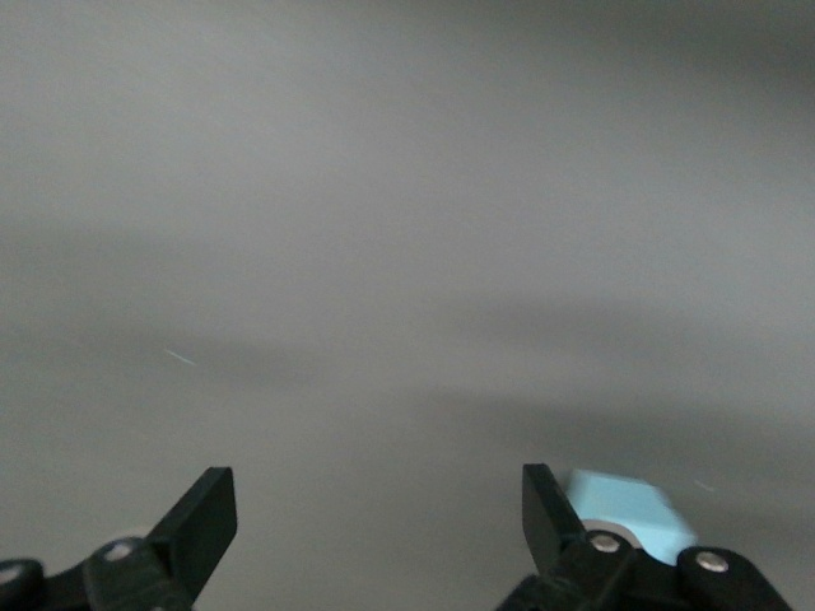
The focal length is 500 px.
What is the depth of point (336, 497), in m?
0.399
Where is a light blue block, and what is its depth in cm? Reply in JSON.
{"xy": [627, 502], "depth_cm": 37.6}
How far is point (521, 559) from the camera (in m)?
0.407
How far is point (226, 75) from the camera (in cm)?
32.8
